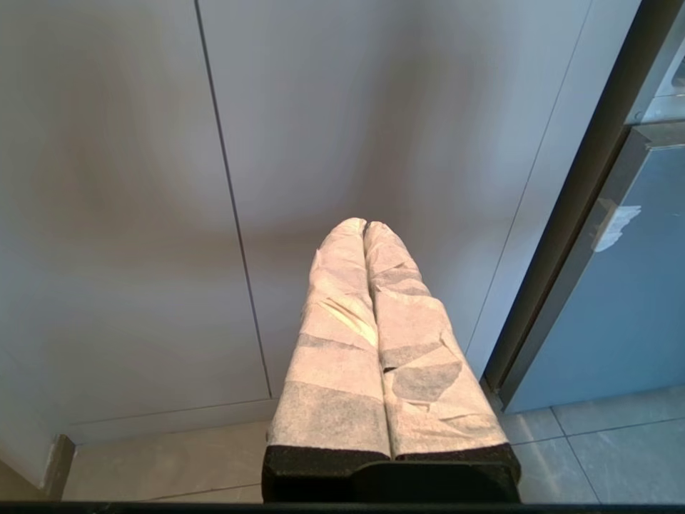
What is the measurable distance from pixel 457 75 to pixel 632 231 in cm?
37.7

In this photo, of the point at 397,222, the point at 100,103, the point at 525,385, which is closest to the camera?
the point at 100,103

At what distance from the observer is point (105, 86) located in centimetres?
48.3

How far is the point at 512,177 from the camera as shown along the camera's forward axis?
2.301ft

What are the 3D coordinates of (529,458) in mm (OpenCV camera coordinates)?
(427, 462, 1068)

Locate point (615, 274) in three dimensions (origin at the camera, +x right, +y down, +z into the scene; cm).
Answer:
(45.0, 2.9, 78.2)

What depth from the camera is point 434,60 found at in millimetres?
548

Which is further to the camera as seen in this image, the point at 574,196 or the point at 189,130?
the point at 574,196

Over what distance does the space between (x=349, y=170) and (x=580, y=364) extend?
0.709m

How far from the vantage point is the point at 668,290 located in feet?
2.786

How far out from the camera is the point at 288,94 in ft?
1.760

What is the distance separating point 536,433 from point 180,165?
3.301 ft

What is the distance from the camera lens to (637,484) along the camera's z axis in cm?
103.4

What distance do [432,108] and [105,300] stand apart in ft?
1.812

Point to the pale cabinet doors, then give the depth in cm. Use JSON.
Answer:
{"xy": [79, 178], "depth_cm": 54.8}

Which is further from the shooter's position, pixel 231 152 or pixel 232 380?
pixel 232 380

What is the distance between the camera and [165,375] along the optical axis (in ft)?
2.854

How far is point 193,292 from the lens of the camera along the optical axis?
28.64 inches
